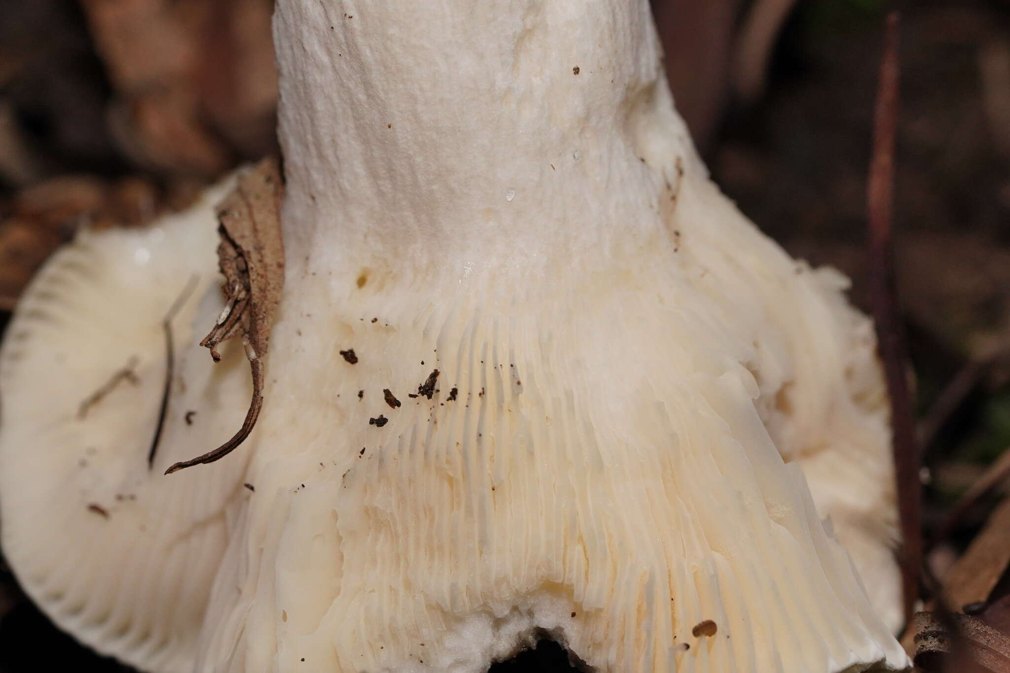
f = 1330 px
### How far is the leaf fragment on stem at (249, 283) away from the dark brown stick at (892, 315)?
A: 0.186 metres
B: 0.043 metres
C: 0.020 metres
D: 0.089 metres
B

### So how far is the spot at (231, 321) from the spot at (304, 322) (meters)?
0.004 metres.

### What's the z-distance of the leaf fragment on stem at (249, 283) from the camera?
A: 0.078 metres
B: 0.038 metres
A

